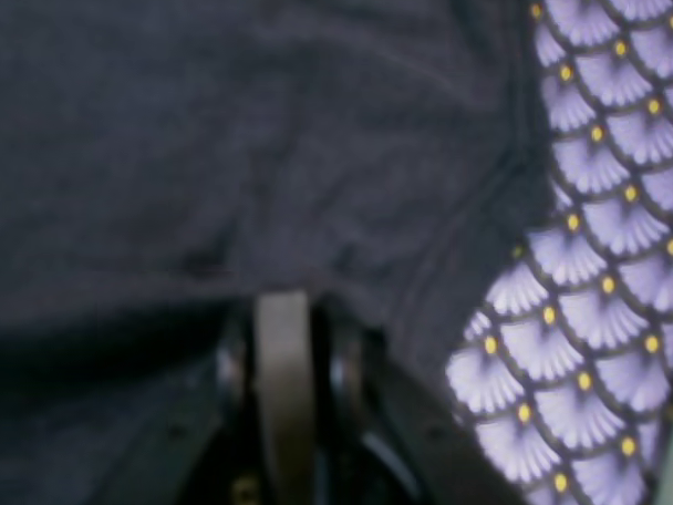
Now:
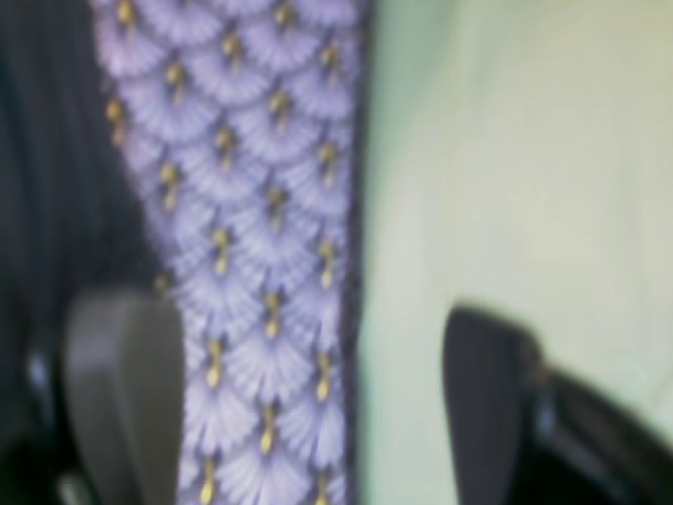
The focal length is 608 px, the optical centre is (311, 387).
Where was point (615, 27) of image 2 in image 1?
out of view
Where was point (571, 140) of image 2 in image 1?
out of view
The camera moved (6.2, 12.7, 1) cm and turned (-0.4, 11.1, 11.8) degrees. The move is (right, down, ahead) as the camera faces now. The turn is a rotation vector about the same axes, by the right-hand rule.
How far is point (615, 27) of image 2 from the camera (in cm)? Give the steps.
Same point in image 1: out of view, so can't triangulate
Depth by eye ≈ 28.4 cm
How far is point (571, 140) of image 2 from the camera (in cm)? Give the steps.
Same point in image 1: out of view, so can't triangulate
Depth by eye ≈ 26.3 cm
